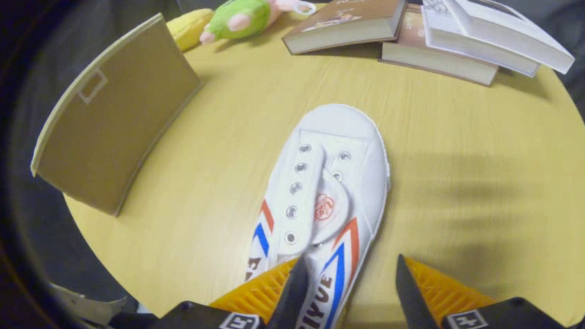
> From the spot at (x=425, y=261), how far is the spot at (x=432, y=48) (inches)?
11.2 in
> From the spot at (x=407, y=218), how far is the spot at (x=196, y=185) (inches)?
9.1 in
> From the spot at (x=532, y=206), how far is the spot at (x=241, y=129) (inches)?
13.6 in
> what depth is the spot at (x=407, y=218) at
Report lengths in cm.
17.3 cm
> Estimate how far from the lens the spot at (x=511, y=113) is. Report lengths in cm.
18.1 cm
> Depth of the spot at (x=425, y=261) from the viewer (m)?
0.149 m
